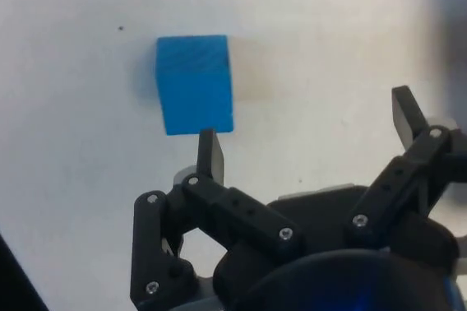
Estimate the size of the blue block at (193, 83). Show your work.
Real size ≈ 6.7 cm
Opposite edges: (191, 36), (196, 132)
Size in the image = √((196 − 191)² + (132 − 36)²) = 96 px
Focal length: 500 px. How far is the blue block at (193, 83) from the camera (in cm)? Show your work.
Depth = focal length × real size ÷ size in the image = 500 × 6.7 ÷ 96 = 34.9 cm
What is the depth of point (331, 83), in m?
0.385
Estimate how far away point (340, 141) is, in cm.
42.5
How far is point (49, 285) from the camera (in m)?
0.547
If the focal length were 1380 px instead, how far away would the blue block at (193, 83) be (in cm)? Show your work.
Depth = focal length × real size ÷ size in the image = 1380 × 6.7 ÷ 96 = 96.3 cm
